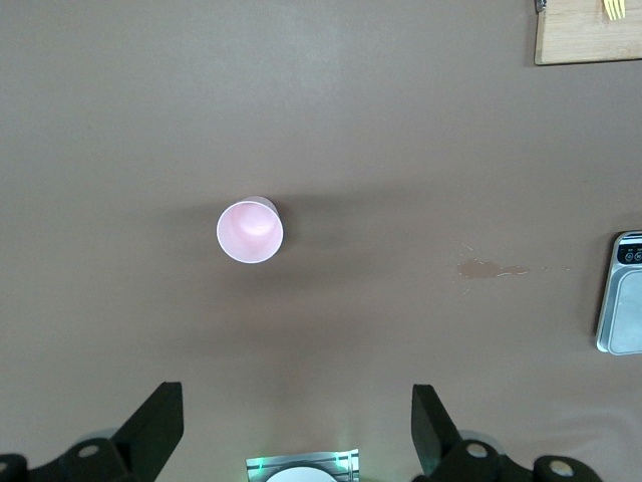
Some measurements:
**At which pixel can you see a wooden cutting board, and how far away, in inches?**
(587, 35), 18.8 in

**Find the pink cup. Give the pixel, then the depth in inches.**
(250, 229), 21.0 in

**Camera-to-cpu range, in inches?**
Not visible.

**How much distance separates the camera from the kitchen scale, in inches?**
23.1 in.

